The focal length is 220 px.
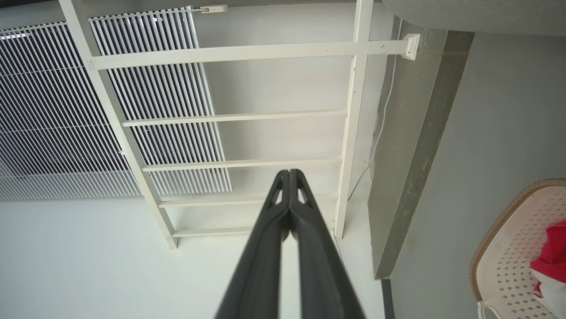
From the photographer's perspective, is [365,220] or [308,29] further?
[365,220]

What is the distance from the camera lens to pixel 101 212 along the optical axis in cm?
117.0

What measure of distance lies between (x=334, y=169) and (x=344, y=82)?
441mm

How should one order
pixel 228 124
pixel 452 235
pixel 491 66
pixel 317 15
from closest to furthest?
pixel 491 66
pixel 452 235
pixel 317 15
pixel 228 124

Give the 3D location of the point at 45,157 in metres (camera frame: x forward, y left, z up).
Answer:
(1.048, 1.214, 0.005)

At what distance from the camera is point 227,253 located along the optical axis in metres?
1.076

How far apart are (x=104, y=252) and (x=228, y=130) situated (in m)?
0.919

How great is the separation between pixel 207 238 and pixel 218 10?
99.0 centimetres

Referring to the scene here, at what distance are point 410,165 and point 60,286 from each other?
5.662ft

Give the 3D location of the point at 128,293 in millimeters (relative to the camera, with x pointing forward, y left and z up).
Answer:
(1028, 756, -661)

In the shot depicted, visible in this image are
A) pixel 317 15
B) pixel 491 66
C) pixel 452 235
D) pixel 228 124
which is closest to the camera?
pixel 491 66

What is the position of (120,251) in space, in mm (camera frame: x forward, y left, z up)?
(1098, 842, -482)

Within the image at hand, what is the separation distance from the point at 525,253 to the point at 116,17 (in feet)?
3.953

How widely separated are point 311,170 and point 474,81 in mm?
753

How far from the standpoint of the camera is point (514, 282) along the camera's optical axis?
1.231 ft

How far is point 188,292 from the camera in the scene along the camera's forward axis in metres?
1.023

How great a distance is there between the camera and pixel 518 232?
34.4 cm

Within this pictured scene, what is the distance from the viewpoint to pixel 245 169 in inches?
45.89

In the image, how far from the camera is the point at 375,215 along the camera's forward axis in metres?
1.021

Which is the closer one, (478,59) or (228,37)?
(478,59)

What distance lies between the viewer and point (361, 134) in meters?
1.059

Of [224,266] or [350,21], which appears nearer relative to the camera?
[350,21]

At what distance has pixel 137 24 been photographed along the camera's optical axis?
2.286 ft
